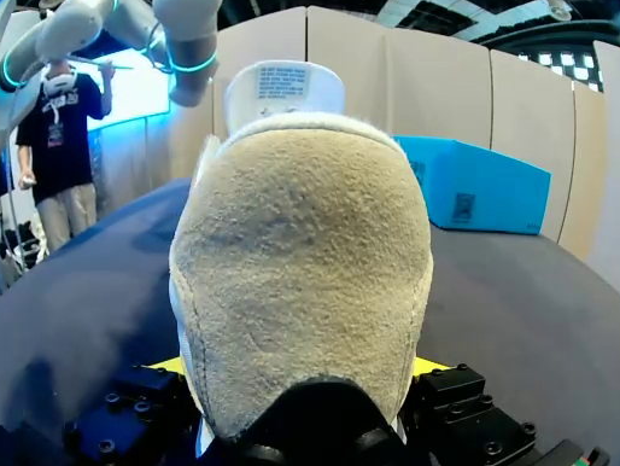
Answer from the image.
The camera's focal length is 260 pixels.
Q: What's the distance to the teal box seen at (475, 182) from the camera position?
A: 338 millimetres
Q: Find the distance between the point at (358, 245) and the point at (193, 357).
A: 53 millimetres
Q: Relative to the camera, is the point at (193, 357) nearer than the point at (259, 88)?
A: yes
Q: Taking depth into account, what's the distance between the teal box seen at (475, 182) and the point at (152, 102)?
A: 2130 millimetres
